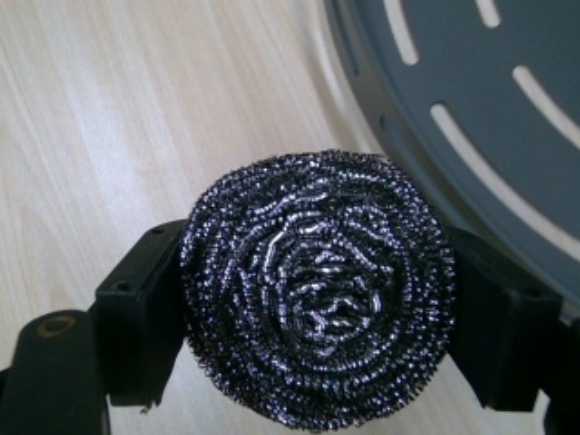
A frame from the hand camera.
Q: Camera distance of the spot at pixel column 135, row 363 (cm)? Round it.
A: Roughly 6cm.
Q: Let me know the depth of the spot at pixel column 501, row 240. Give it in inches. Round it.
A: Roughly 7in.
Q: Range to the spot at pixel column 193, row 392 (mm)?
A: Roughly 175mm.
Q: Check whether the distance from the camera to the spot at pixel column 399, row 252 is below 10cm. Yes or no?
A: Yes.
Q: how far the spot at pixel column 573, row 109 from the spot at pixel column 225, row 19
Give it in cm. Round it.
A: Roughly 16cm.
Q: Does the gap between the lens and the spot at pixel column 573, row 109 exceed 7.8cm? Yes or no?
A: Yes.
